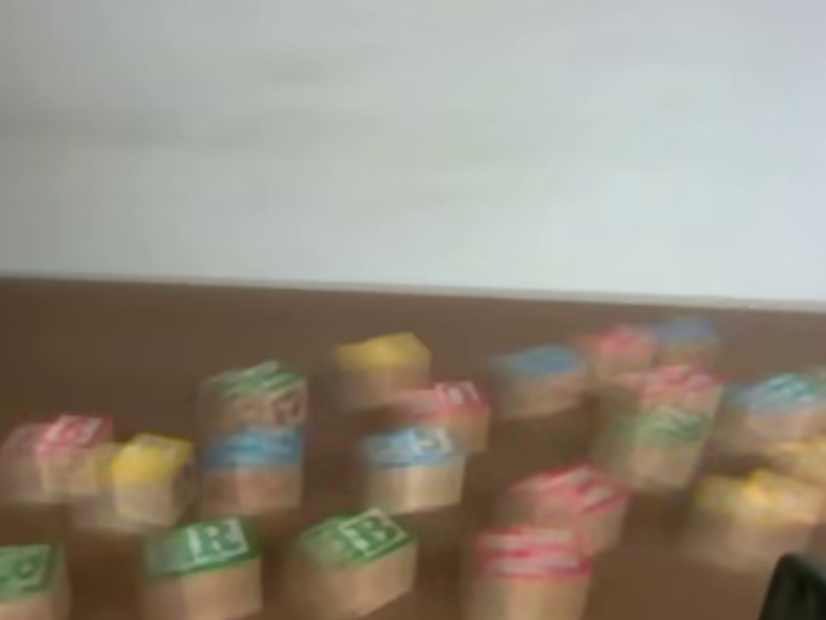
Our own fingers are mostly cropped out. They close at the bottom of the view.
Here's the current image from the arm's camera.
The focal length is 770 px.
Measured sideways from the fingers, the position of the ladybird-marked cube @ (205, 555) is 2.2 inches left.
For the fingertips to be even with the ladybird-marked cube @ (205, 555), the arm must advance 7.0 inches.
